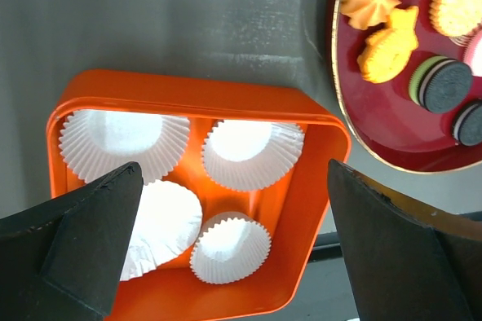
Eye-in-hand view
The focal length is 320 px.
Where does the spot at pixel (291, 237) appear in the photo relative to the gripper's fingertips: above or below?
below
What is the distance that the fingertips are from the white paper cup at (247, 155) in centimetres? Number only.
10.8
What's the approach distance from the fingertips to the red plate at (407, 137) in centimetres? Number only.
10.8
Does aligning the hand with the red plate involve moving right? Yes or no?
yes
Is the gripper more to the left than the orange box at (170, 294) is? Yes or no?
no
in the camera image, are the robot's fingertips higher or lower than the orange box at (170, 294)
higher
